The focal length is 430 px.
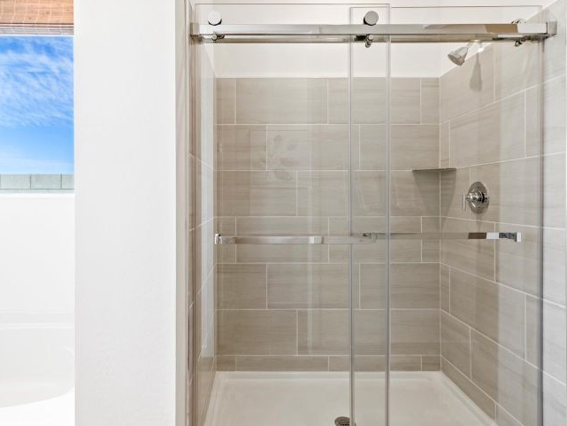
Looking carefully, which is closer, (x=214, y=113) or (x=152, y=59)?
(x=152, y=59)

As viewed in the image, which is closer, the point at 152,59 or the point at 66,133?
the point at 152,59

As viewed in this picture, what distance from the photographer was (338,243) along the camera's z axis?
1.49 meters

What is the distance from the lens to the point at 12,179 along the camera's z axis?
2241 millimetres

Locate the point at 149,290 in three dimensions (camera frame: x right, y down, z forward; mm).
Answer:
(-390, 223, 1229)

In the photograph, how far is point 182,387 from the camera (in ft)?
4.25

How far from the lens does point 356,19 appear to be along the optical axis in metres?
1.44

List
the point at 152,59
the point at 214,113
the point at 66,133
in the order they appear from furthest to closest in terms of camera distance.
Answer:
the point at 66,133 → the point at 214,113 → the point at 152,59

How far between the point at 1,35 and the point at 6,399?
189 cm

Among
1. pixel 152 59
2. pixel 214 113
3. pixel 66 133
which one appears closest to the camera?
pixel 152 59

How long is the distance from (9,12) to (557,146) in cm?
248

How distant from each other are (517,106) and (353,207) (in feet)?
2.20

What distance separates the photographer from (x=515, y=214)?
1.55m

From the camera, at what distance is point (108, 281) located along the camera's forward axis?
122 centimetres

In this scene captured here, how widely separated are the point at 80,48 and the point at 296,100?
0.68m

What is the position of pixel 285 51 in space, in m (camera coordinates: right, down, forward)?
(0.00, -0.54, 1.45)

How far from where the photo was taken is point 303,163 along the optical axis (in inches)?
58.0

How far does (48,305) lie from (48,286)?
10 cm

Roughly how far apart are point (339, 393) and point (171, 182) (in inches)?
36.2

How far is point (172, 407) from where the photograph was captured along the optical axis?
4.08ft

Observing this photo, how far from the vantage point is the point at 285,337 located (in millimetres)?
1504

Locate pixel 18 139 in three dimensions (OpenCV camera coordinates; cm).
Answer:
(-145, -40, 227)

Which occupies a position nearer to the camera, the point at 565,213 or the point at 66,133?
the point at 565,213
